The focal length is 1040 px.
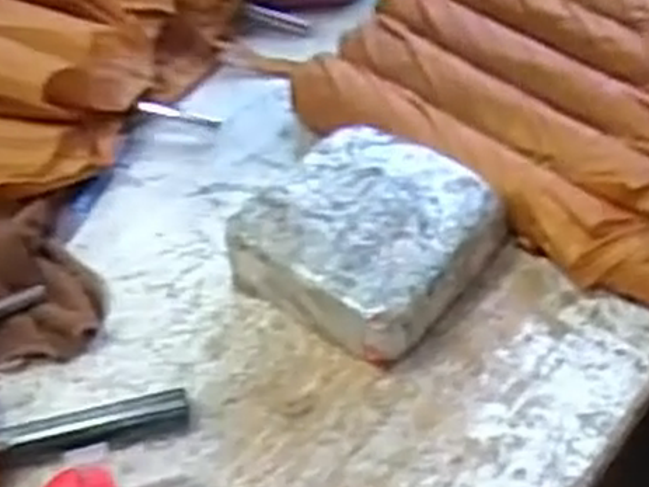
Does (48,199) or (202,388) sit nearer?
(202,388)

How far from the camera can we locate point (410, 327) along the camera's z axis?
0.551 m

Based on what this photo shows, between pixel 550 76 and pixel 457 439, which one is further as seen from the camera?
pixel 550 76

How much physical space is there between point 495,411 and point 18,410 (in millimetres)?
260

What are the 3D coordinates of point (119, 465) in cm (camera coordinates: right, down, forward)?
(-10.6, 11.5, 54.1)

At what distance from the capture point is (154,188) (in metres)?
0.679

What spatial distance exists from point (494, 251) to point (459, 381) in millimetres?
85

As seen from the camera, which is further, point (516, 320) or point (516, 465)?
point (516, 320)

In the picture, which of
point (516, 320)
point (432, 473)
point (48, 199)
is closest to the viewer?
point (432, 473)

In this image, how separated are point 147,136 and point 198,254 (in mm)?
111

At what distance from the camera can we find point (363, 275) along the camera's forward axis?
0.556m

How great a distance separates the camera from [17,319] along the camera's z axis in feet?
1.977

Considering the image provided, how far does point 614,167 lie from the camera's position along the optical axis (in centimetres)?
62.2

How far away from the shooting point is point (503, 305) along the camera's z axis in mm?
599

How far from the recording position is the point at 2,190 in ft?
2.036

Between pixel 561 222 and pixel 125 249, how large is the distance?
0.264 meters

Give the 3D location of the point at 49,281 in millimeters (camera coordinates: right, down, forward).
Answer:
(-158, 23, 613)

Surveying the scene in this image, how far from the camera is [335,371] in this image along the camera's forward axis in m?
0.579

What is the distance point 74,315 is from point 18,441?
3.41 inches

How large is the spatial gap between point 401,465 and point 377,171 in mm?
170

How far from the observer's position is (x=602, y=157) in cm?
62.8

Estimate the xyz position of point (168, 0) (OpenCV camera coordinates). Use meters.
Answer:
(-0.103, -0.161, 0.719)

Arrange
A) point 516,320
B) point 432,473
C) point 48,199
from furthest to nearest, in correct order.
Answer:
1. point 48,199
2. point 516,320
3. point 432,473
